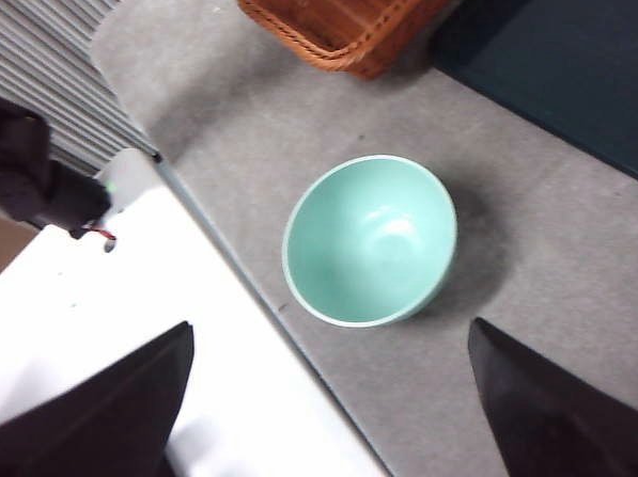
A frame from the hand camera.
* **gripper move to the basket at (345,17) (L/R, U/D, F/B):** 14 mm to the right, 85 mm up, 406 mm forward
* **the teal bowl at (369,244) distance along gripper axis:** 233 mm
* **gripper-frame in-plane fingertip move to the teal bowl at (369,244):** 29 mm to the right, 80 mm down
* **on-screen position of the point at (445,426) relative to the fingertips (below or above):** below
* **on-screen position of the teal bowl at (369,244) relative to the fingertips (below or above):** above
